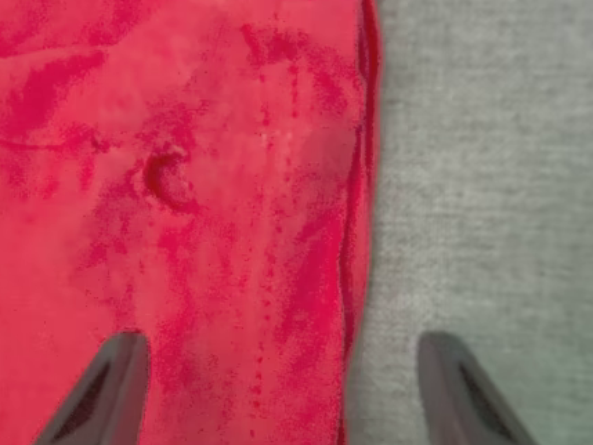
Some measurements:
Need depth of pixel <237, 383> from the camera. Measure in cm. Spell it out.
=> twelve centimetres
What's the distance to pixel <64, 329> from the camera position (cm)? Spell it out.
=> thirteen centimetres
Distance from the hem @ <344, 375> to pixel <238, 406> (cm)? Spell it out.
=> two centimetres
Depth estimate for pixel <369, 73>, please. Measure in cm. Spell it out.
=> twelve centimetres
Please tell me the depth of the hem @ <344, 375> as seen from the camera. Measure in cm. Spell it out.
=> eleven centimetres
